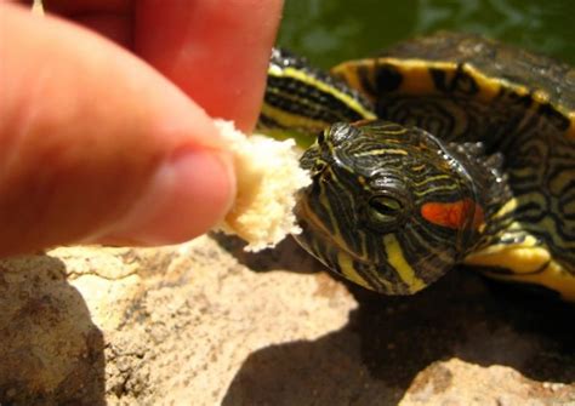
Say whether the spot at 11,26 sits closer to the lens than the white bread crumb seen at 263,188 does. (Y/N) Y.
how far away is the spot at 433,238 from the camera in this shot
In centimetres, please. Somewhere near 21.3 centimetres.
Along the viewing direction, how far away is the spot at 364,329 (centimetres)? Close to 22.3 centimetres.
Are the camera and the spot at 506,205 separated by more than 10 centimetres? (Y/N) Y.
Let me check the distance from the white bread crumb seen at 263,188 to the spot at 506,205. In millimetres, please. Just about 82 millimetres.
